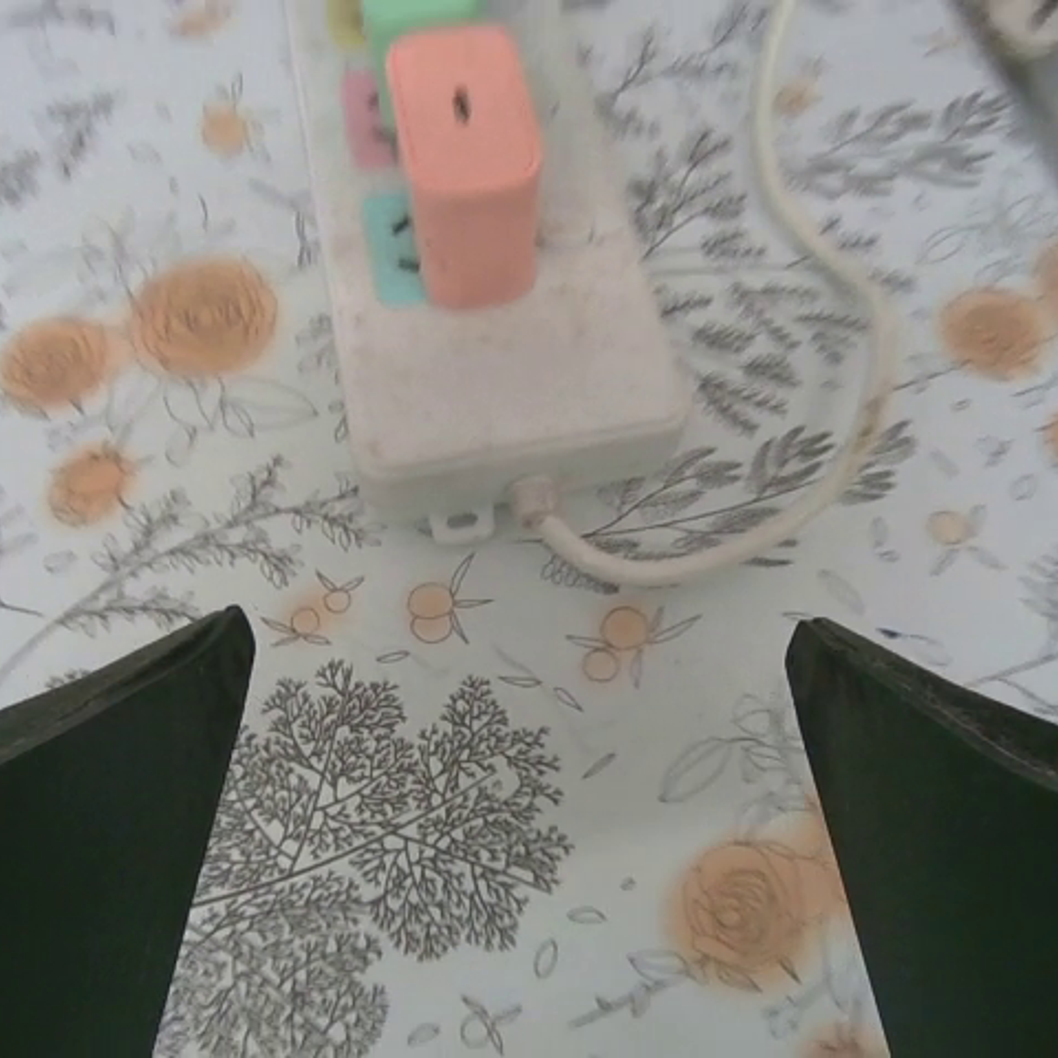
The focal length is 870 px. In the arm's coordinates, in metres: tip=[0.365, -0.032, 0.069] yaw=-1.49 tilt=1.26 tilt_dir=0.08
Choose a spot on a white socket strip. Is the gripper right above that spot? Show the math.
White socket strip: pixel (558, 384)
Spot straight below the gripper: (516, 704)
Gap right in the image: about 0.008 m
Gap up in the image: about 0.068 m
Image right, in the arm's axes = (cos(yaw), sin(yaw)) = (cos(-1.49), sin(-1.49)) = (0.081, -0.997)
Image up, in the arm's axes = (-sin(yaw), cos(yaw)) = (0.997, 0.081)
Move = gap right * image right + gap up * image up = 0.008 * (0.081, -0.997) + 0.068 * (0.997, 0.081) = (0.068, -0.002) m
Goal = tip + move = (0.365, -0.032) + (0.068, -0.002) = (0.433, -0.034) m
Length of the move = sqrt(0.068^2 + (-0.002)^2) = 0.068 m
Lined up (within 0.02 m)? 0.068 >= 0.02, so no
